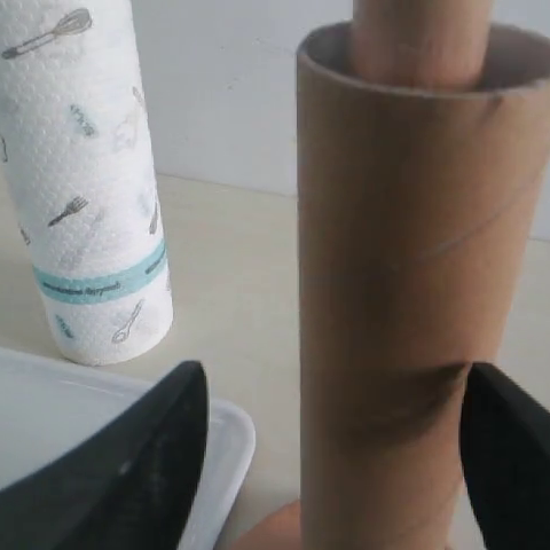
Query: to reach the roll near (62, 96) the gripper should move how much each direction in its frame
Result: left by 13.3 cm, then up by 4.5 cm, then forward by 18.4 cm
